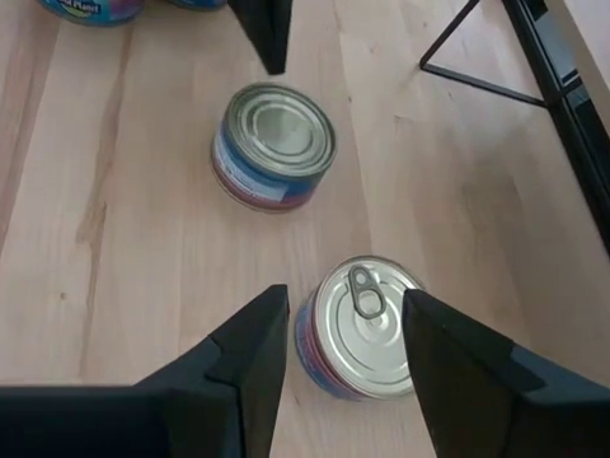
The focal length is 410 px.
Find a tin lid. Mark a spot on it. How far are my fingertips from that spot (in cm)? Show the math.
Where the fingertips would meet: at (350, 301), depth ~ 10.9 cm
Tin lid: at (278, 126), depth ~ 27.5 cm
Forward = object depth - fingertip depth = 27.5 - 10.9 = 16.6 cm
Right of the fingertips ~ -3.2 cm
Down from the fingertips ~ -8.9 cm
Total distance = sqrt(forward**2 + right**2 + down**2) = sqrt(16.6**2 + (-3.2)**2 + (-8.9)**2) = 19.1 cm
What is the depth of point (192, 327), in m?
0.240
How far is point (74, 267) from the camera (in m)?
0.229
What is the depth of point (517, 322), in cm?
34.7
